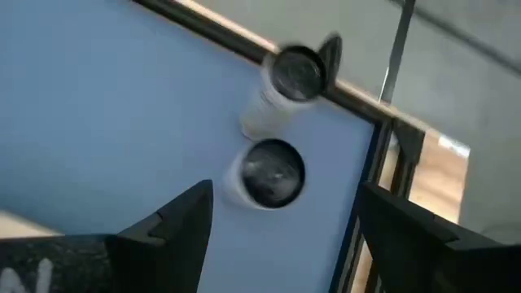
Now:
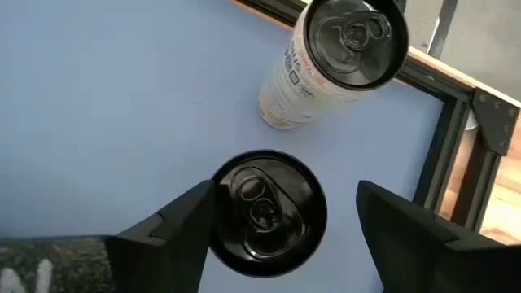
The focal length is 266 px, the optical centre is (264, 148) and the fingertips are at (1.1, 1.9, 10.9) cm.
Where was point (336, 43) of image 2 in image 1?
[287, 76]
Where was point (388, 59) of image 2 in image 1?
[318, 86]
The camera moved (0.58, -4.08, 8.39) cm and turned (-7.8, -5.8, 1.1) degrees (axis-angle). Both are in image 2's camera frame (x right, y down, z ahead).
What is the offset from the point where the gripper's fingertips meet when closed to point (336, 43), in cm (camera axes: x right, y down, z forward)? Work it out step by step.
In image 1: (287, 76)
Lens distortion: small, but there's too little parallax to triangulate reliably
Depth ≈ 13.0 cm
Right of the camera = (x - centre x) × depth / focal length = (336 - 264) × 13.0 / 266 = 3.5 cm
Down from the camera = (y - centre y) × depth / focal length = (43 - 148) × 13.0 / 266 = -5.1 cm
Offset = (right, down, depth) - fingertips = (3.5, -5.1, 13.0) - (1.1, 1.9, 10.9) = (2.4, -7.0, 2.1) cm
Between the fingers? no
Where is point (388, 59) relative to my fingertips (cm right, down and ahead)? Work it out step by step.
In image 1: (318, 86)
Lens distortion: small
Corrected for the turn = (318, 86) rotated by (7.8, 5.8, -1.1) degrees = (348, 43)
Disparity in x = 348 - 388 = -40 px
Pixels from centre = 348 - 264 = 84 px
Depth = (focal length × move right - pixels from centre × move ahead) / disparity = (266 × 0.58 - 84 × 8.39) / (-40) = (154.28 - 704.76) / (-40) = -550.48 / (-40) = 13.8 cm
Right of the camera = (x - centre x) × depth / focal length = (388 - 264) × 13.8 / 266 = 6.4 cm
Down from the camera = (y - centre y) × depth / focal length = (59 - 148) × 13.8 / 266 = -4.6 cm
Offset = (right, down, depth) - fingertips = (6.4, -4.6, 13.8) - (1.1, 1.9, 10.9) = (5.3, -6.5, 2.9) cm
Between the fingers? no
